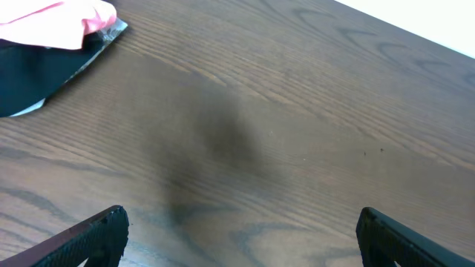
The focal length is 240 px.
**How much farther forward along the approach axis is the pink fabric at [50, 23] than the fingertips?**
Around 21.6cm forward.

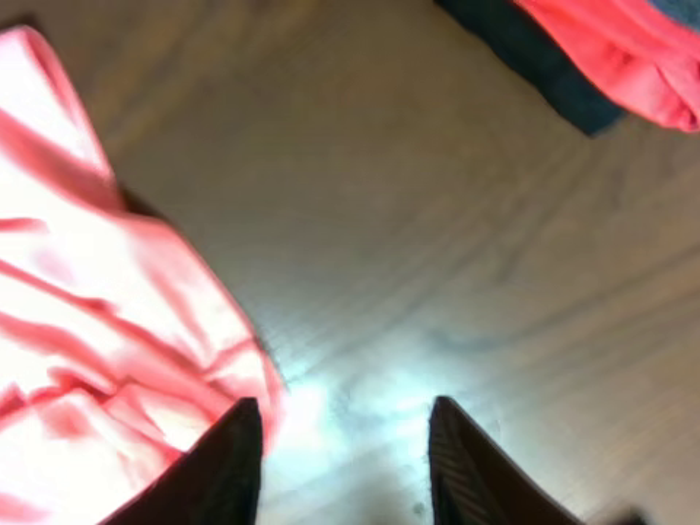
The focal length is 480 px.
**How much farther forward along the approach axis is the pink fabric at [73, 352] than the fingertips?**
Around 14.7cm forward.

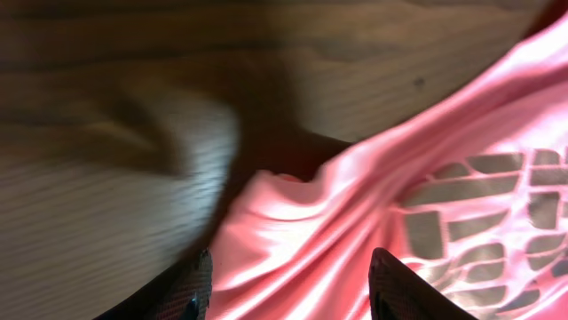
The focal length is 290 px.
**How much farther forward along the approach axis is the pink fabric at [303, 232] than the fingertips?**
Around 4.1cm forward.

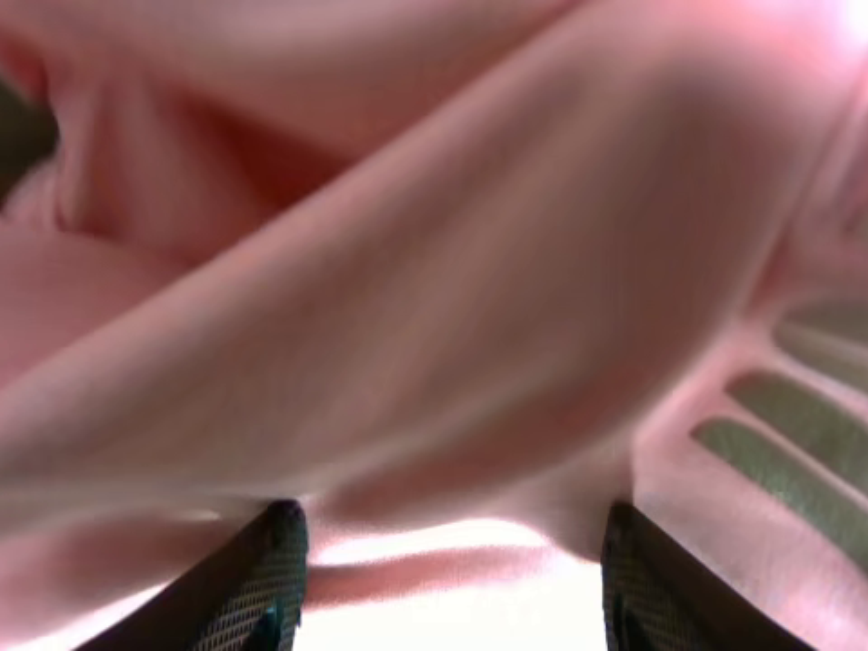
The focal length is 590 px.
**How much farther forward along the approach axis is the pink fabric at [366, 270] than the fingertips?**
Around 0.6cm forward.

